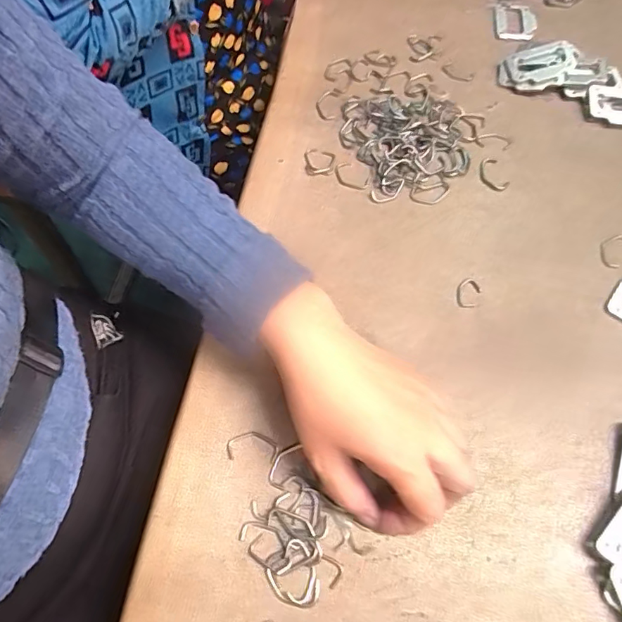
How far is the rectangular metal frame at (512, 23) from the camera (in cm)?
48.5
